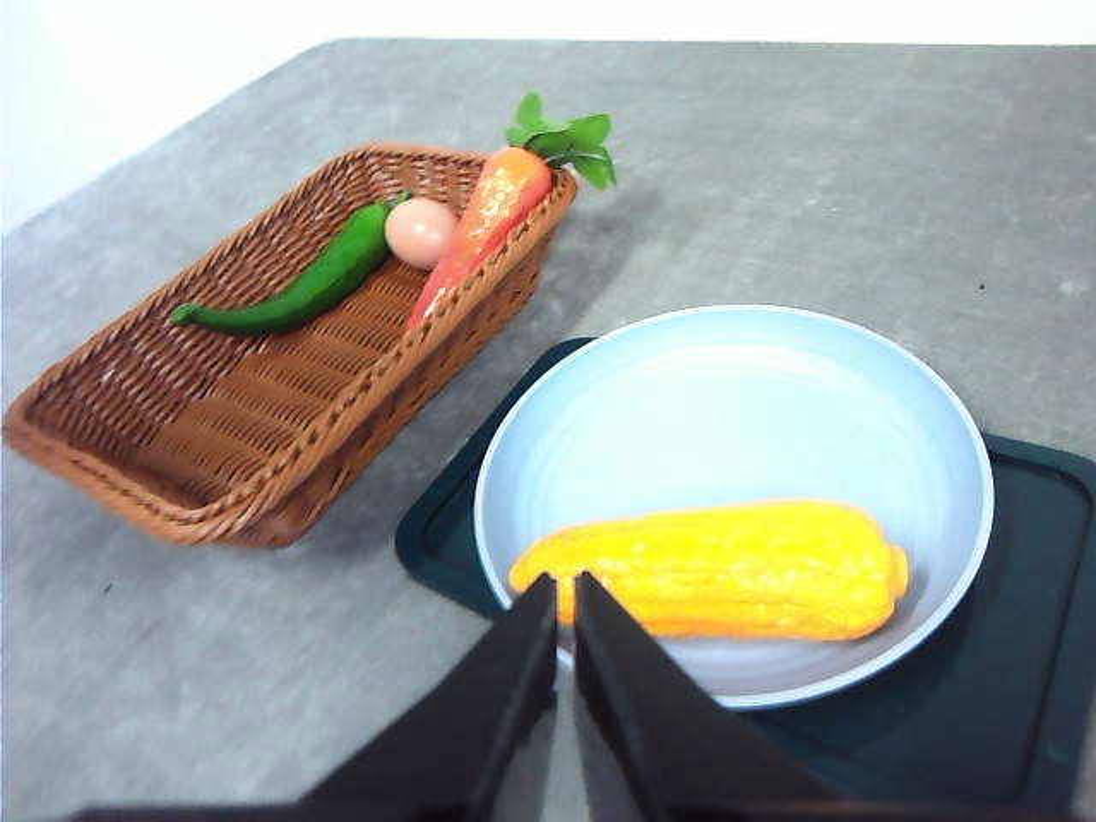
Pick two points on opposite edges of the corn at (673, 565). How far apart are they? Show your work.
Real span: about 13.2 cm
Edge pixels: (518, 560), (907, 573)
Apparent span = sqrt((907 - 518)^2 + (573 - 560)^2) = 389 px
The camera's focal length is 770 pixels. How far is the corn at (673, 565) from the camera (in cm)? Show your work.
Depth = focal length * real span / apparent span = 770 * 13.2 / 389 = 26.1 cm
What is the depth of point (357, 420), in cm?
34.2
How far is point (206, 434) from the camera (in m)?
0.428
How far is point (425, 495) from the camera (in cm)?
36.6
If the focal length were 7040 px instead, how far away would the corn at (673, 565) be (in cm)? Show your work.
Depth = focal length * real span / apparent span = 7040 * 13.2 / 389 = 238.9 cm
